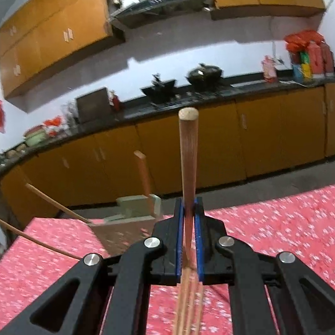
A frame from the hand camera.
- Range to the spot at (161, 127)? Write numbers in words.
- Five feet.
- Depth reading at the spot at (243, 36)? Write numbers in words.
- Five feet.
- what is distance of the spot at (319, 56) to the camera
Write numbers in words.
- Four feet.
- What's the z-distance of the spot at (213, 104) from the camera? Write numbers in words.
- Four feet.
